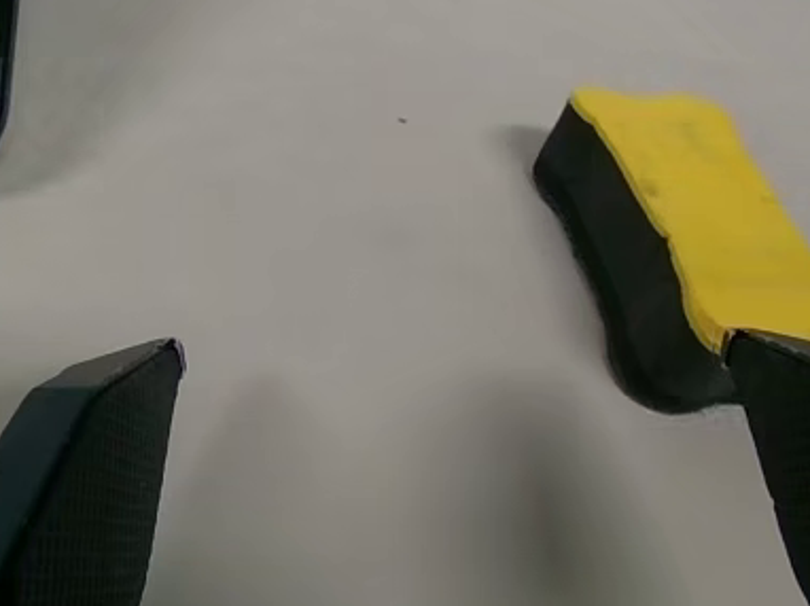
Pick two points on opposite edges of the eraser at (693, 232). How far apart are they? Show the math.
True span ~ 3.6 cm
Edges: (587, 277), (777, 197)
Span in pixels = sqrt((777 - 587)**2 + (277 - 197)**2) = 206 px
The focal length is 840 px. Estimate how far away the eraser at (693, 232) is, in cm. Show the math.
Depth = focal length * true span / span in pixels = 840 * 3.6 / 206 = 14.7 cm
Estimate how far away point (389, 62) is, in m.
0.189
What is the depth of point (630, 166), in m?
0.149
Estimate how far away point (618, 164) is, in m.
0.151
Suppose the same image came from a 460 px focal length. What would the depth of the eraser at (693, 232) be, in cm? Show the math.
Depth = focal length * true span / span in pixels = 460 * 3.6 / 206 = 8.0 cm
